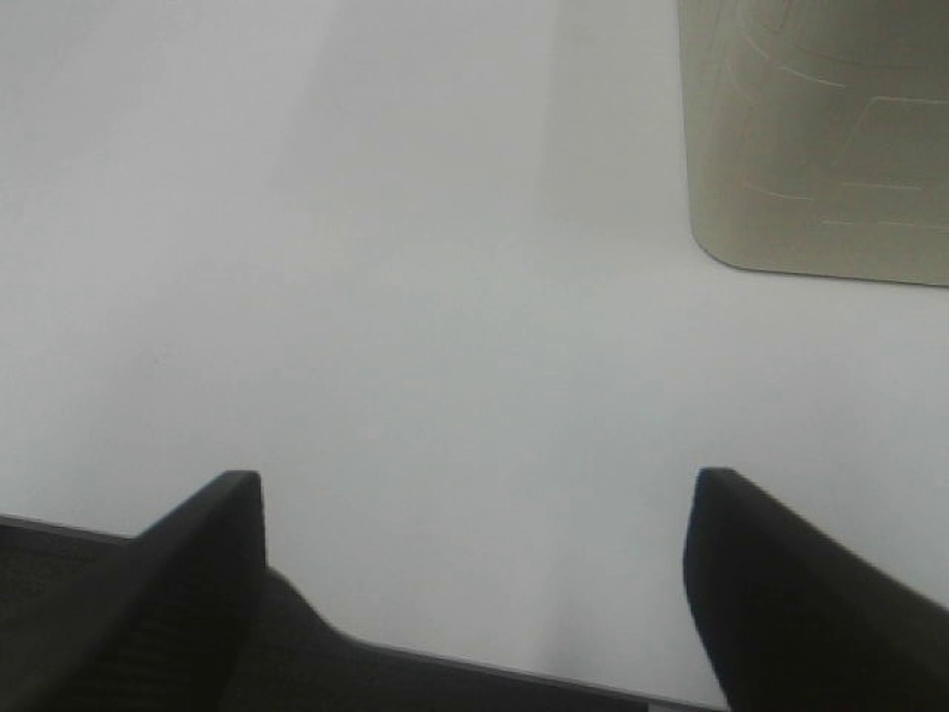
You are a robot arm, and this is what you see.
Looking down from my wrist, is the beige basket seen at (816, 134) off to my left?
no

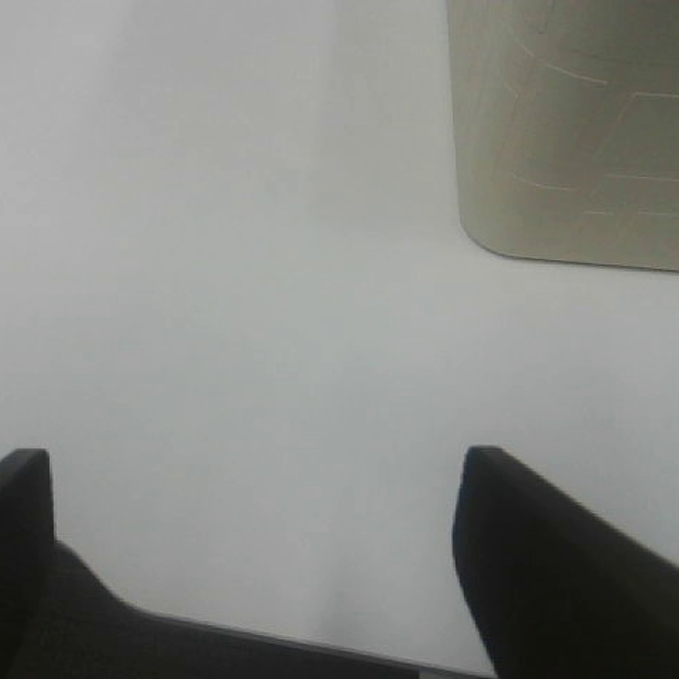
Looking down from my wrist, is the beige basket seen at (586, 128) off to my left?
no

